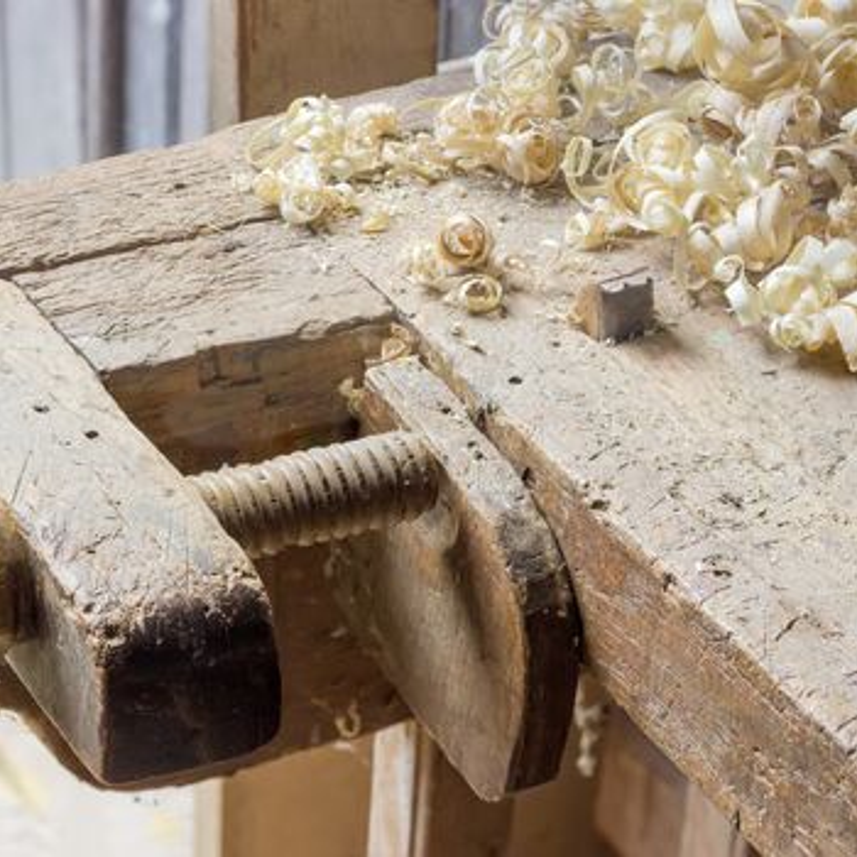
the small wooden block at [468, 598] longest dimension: 0.23 m
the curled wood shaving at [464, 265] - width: 0.05 m
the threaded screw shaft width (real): 0.05 m
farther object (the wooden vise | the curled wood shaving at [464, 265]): The curled wood shaving
